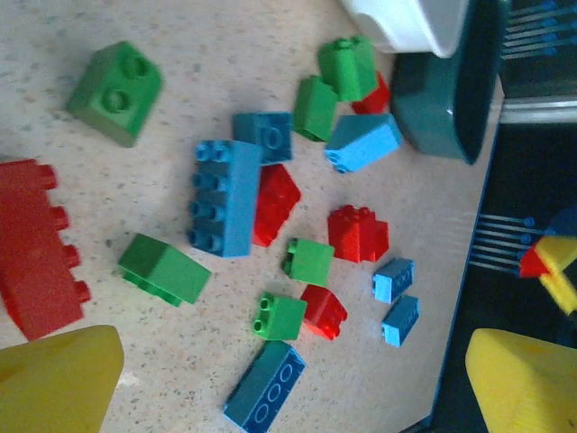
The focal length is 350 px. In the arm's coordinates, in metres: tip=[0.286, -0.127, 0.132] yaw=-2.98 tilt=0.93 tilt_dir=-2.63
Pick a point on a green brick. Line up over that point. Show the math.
Green brick: pixel (113, 98)
Going straight down, the gripper lands at: (98, 257)
Error right in the picture ~ 0.000 m
Error up in the picture ~ 0.071 m
Picture right, in the arm's axes = (cos(yaw), sin(yaw)) = (cos(-2.98), sin(-2.98)) = (-0.987, -0.161)
Picture up, in the arm's axes = (-sin(yaw), cos(yaw)) = (0.161, -0.987)
Move = error right * picture right + error up * picture up = 0.000 * (-0.987, -0.161) + 0.071 * (0.161, -0.987) = (0.011, -0.070) m
Goal = tip + move = (0.286, -0.127) + (0.011, -0.070) = (0.297, -0.197) m
Distance to move = sqrt(0.011**2 + (-0.070)**2) = 0.071 m
Lined up already (within 0.02 m)? 0.071 >= 0.02, so no
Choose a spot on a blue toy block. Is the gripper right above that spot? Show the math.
Blue toy block: pixel (255, 401)
Going straight down, the gripper lands at: (98, 257)
Error right in the picture ~ 0.081 m
Error up in the picture ~ -0.120 m
Picture right, in the arm's axes = (cos(yaw), sin(yaw)) = (cos(-2.98), sin(-2.98)) = (-0.987, -0.161)
Picture up, in the arm's axes = (-sin(yaw), cos(yaw)) = (0.161, -0.987)
Move = error right * picture right + error up * picture up = 0.081 * (-0.987, -0.161) + (-0.120) * (0.161, -0.987) = (-0.099, 0.105) m
Goal = tip + move = (0.286, -0.127) + (-0.099, 0.105) = (0.187, -0.022) m
Distance to move = sqrt((-0.099)**2 + 0.105**2) = 0.144 m
Lined up (within 0.02 m)? 0.144 >= 0.02, so no
